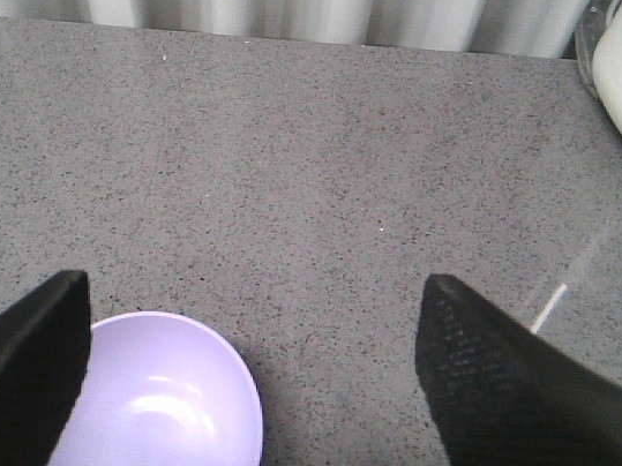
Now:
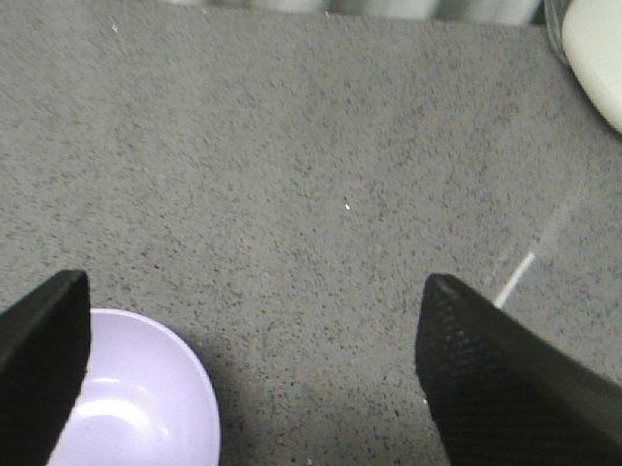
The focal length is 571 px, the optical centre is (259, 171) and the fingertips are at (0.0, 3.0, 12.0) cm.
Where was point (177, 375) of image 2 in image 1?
[223, 376]
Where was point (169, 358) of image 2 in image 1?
[216, 359]
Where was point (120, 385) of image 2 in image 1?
[170, 384]
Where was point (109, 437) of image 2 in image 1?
[158, 433]
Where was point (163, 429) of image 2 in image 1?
[209, 427]
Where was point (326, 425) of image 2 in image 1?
[359, 432]
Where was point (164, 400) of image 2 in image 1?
[210, 399]
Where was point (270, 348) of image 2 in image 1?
[307, 359]
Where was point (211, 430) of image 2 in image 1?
[254, 429]
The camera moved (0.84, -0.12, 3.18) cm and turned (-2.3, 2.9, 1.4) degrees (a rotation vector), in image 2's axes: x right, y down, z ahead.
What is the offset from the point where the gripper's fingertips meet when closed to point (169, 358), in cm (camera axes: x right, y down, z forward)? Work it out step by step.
In image 1: (216, 359)
Lens distortion: small
Without the rotation = (216, 359) rotated by (2.3, -2.9, -1.4) degrees = (192, 336)
Parallax in x = 192 - 169 = 23 px
Pixels from centre = 192 - 259 = -67 px
Depth = (focal length × move right - pixels from centre × move ahead) / parallax = (571 × 0.84 - (-67) × 3.18) / 23 = (479.64 - (-213.06)) / 23 = 692.7 / 23 = 30.1 cm
Right of the camera = (x - centre x) × depth / focal length = (169 - 259) × 30.1 / 571 = -4.7 cm
Down from the camera = (y - centre y) × depth / focal length = (358 - 171) × 30.1 / 571 = 9.9 cm
Offset = (right, down, depth) - fingertips = (-4.7, 9.9, 30.1) - (0.0, 3.0, 12.0) = (-4.7, 6.9, 18.1) cm
Would the fingertips close on that exact spot? no
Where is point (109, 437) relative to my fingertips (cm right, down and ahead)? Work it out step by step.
In image 1: (158, 433)
Lens distortion: small
Without the rotation = (158, 433) rotated by (2.3, -2.9, -1.4) degrees = (136, 411)
Parallax in x = 136 - 109 = 27 px
Pixels from centre = 136 - 259 = -123 px
Depth = (focal length × move right - pixels from centre × move ahead) / parallax = (571 × 0.84 - (-123) × 3.18) / 27 = (479.64 - (-391.14)) / 27 = 870.78 / 27 = 32.3 cm
Right of the camera = (x - centre x) × depth / focal length = (109 - 259) × 32.3 / 571 = -8.5 cm
Down from the camera = (y - centre y) × depth / focal length = (437 - 171) × 32.3 / 571 = 15.0 cm
Offset = (right, down, depth) - fingertips = (-8.5, 15.0, 32.3) - (0.0, 3.0, 12.0) = (-8.5, 12.0, 20.3) cm
Would the fingertips close on that exact spot? no
